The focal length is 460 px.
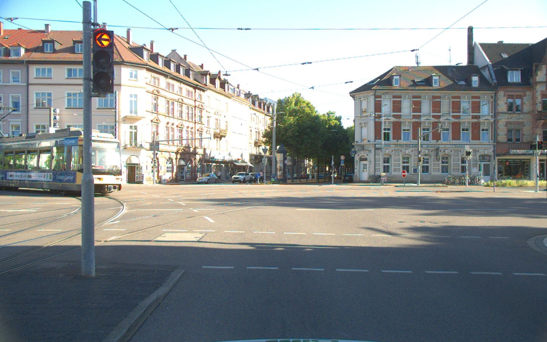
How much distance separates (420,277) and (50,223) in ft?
31.8

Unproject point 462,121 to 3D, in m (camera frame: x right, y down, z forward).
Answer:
(23.26, -5.64, 58.01)

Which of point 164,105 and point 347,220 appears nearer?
point 347,220

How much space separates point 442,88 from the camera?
189 ft

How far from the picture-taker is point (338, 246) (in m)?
8.99

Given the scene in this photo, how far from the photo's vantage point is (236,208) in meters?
16.7

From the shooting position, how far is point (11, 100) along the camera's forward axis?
56.9m

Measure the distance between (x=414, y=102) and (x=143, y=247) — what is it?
178ft

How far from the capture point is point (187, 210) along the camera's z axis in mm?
16036

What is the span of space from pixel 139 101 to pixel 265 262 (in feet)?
180

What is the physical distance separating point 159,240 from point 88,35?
4.35m

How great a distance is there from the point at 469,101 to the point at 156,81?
40871 mm

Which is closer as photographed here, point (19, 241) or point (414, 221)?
point (19, 241)

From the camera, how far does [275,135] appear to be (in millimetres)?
68534

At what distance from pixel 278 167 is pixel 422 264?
57.7 meters

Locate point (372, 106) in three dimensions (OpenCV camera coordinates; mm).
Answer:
(11848, -7402, 57900)

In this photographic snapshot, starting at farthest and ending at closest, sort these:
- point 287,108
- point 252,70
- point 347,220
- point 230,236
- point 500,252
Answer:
point 287,108, point 252,70, point 347,220, point 230,236, point 500,252

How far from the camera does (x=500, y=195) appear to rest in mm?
25327

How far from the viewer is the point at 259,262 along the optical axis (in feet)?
24.2

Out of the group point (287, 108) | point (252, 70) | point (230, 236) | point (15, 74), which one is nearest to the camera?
point (230, 236)

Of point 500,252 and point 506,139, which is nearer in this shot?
point 500,252

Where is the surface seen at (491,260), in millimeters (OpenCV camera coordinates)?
(3753, 1540, 8107)

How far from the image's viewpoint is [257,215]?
14441 mm
